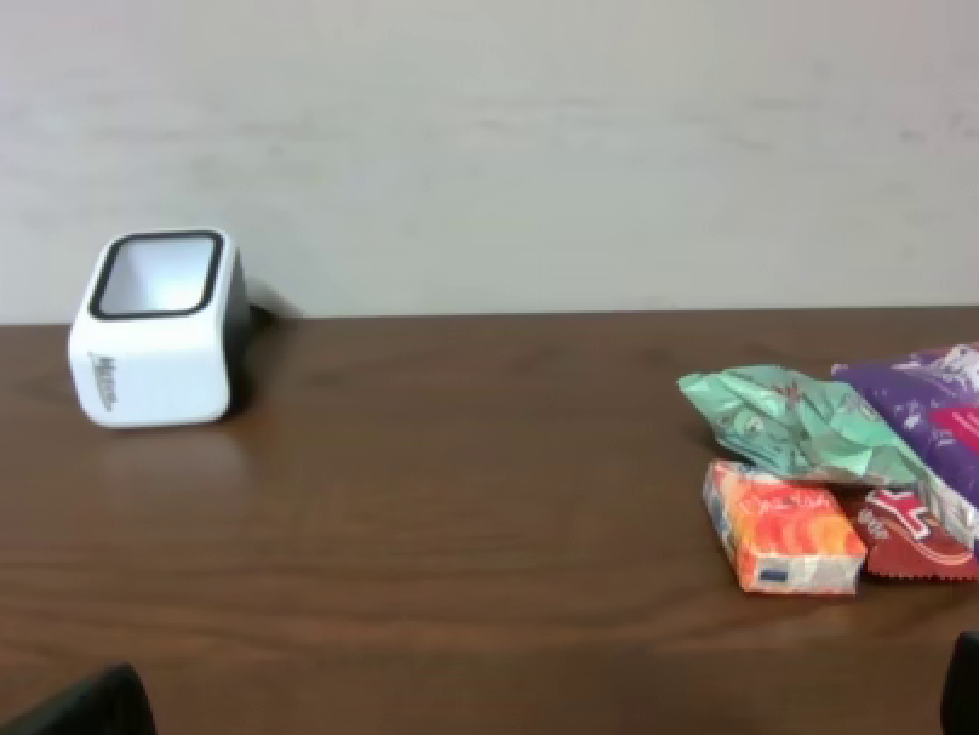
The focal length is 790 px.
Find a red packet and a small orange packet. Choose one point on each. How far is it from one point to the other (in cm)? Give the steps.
Red packet: pixel (914, 554), depth ≈ 33.8 cm
Small orange packet: pixel (791, 542), depth ≈ 33.6 cm
Difference across the image ≈ 5.4 cm
Depth difference = 33.8 − 33.6 = 0.2 cm
Total distance = √(difference across the image² + depth difference²) = √(5.4² + 0.2²) = 5.4 cm
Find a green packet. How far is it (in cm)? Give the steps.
Location: (791, 420)
Opposite edges: (687, 397), (917, 457)
Apparent size = √((917 − 687)² + (457 − 397)²) = 238 px
Actual size ≈ 11.0 cm
Distance from the camera = focal length × actual size / apparent size = 790 × 11.0 / 238 = 36.5 cm
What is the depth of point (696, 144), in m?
0.551
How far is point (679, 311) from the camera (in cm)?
61.6
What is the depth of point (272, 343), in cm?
57.8
